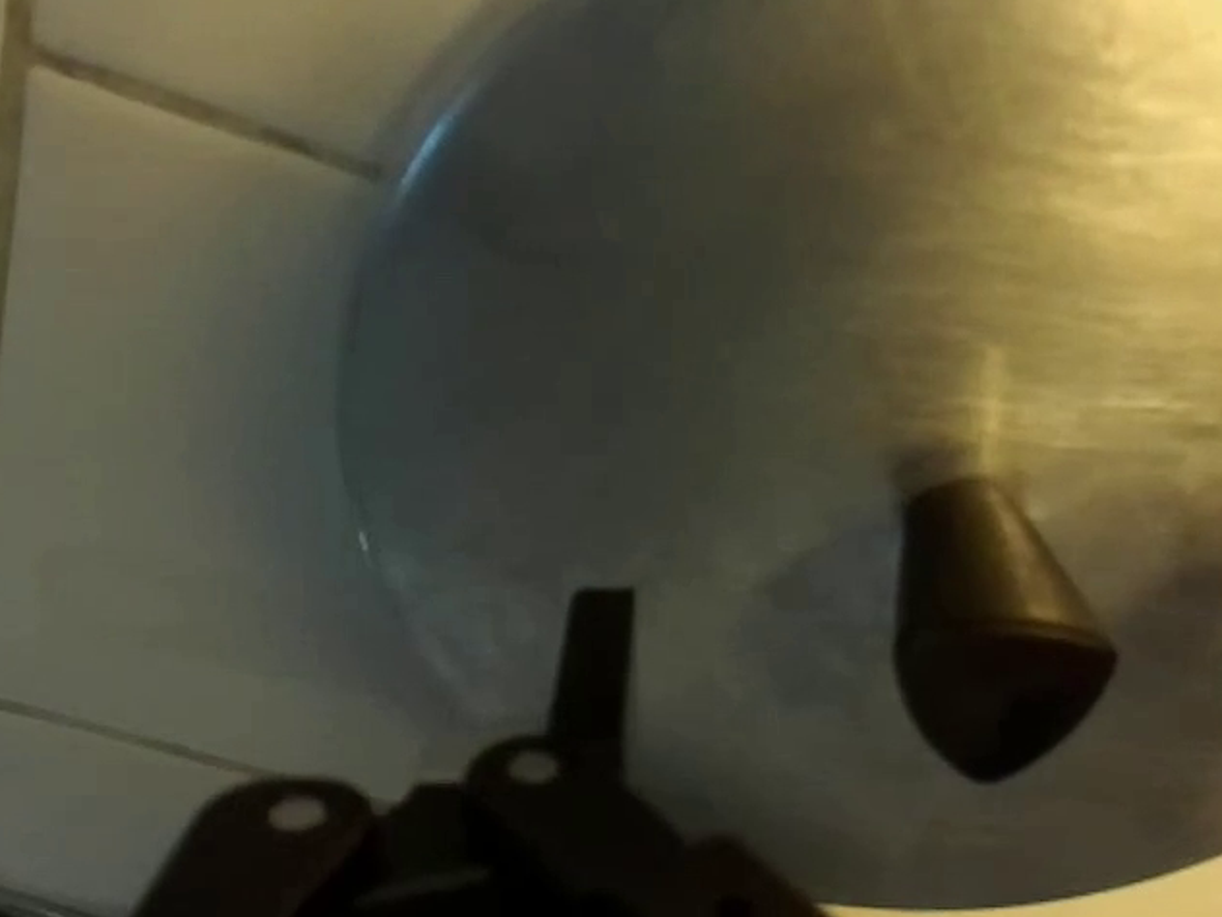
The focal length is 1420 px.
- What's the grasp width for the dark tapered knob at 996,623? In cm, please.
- approximately 2.0cm
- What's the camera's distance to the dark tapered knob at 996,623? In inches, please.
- approximately 5.3in
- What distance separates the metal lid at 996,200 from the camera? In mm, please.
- approximately 146mm
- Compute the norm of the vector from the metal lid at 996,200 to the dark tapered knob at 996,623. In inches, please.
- approximately 1.7in
